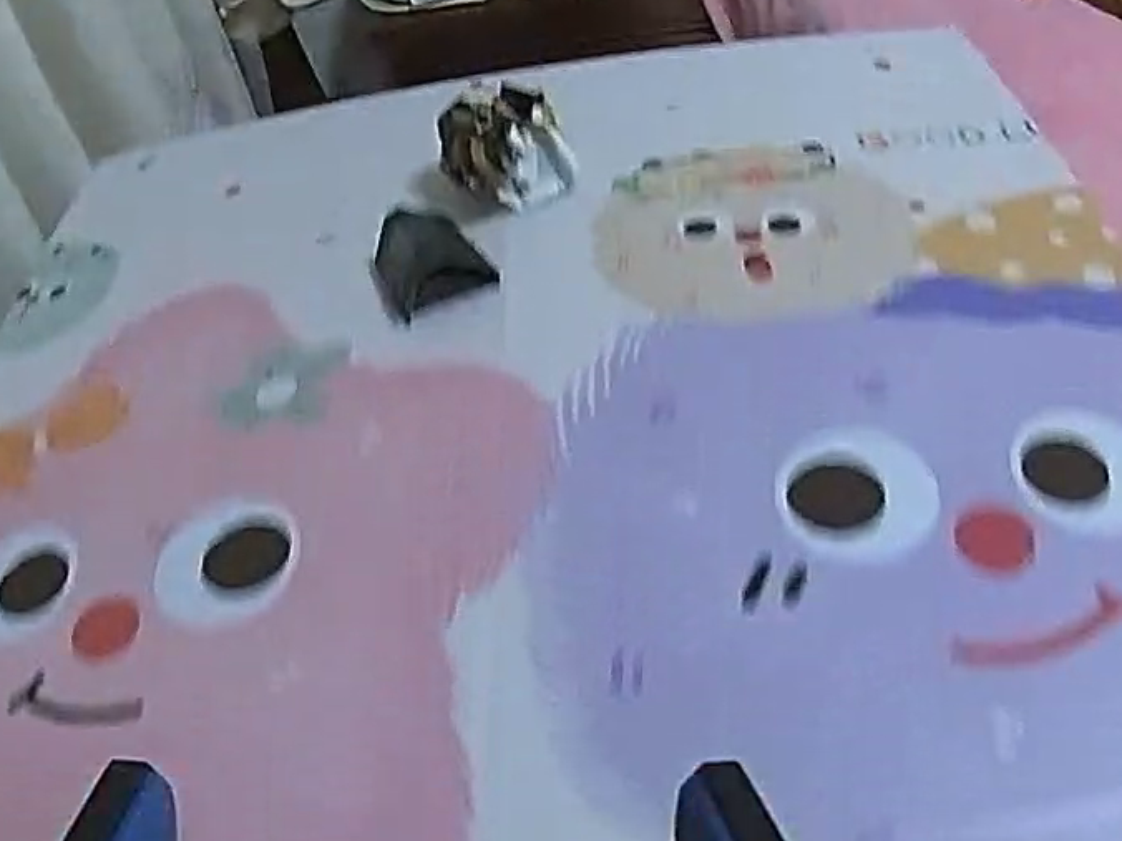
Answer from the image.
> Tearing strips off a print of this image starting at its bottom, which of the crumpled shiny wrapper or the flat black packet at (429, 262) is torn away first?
the flat black packet
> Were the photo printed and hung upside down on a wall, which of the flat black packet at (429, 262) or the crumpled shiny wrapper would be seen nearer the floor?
the crumpled shiny wrapper
